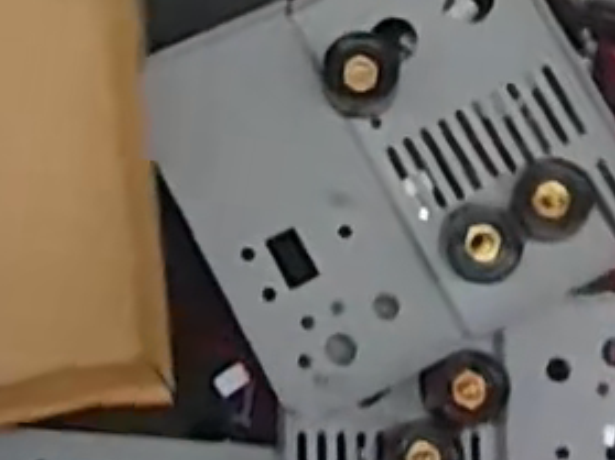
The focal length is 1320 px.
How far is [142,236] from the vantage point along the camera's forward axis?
18.70 inches

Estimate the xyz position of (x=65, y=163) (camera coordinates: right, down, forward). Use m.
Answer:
(-0.084, -0.023, 0.458)

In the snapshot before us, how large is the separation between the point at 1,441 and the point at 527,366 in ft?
0.70

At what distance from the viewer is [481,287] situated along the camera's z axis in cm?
52.9

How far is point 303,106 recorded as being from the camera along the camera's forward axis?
540 mm

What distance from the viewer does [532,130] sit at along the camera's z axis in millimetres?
537

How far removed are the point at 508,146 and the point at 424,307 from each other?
0.248ft

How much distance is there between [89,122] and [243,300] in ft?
0.32

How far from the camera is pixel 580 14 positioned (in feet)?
1.71

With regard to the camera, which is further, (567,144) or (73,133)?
(567,144)

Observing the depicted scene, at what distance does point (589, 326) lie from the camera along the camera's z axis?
21.30 inches

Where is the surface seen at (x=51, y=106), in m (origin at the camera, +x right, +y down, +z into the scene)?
(-0.087, -0.042, 0.450)

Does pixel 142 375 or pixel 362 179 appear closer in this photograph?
pixel 142 375

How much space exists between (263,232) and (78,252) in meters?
0.09

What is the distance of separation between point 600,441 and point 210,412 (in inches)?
6.29

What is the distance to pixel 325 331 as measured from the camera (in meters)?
0.51

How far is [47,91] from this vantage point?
0.45 m

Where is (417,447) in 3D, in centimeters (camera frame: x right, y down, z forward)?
(4.3, 8.5, 50.9)

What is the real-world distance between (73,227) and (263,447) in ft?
0.42

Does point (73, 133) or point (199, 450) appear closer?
point (73, 133)

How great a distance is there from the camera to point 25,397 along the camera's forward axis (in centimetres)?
46.7
